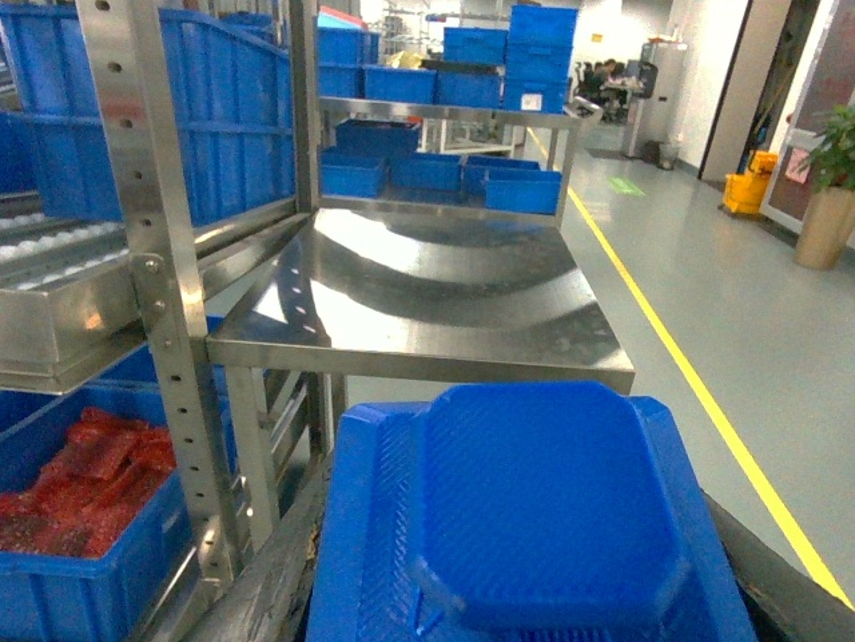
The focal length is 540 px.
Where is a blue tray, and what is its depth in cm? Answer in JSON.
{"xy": [470, 534], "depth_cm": 6.2}
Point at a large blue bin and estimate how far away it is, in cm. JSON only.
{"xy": [55, 598], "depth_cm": 71.2}
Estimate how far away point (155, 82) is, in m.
0.522
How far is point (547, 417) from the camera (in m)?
0.070
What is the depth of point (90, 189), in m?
0.924
